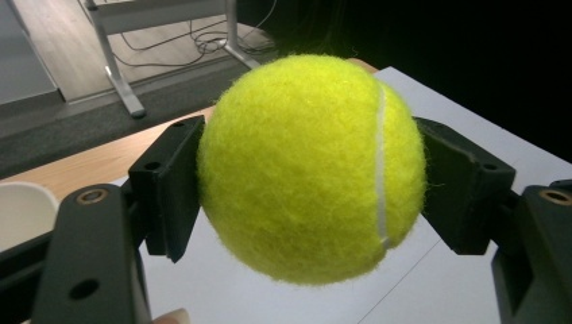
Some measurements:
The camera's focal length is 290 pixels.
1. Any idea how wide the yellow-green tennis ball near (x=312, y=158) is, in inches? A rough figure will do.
About 3 inches across.
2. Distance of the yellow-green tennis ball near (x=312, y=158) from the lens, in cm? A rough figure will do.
About 7 centimeters from the camera.
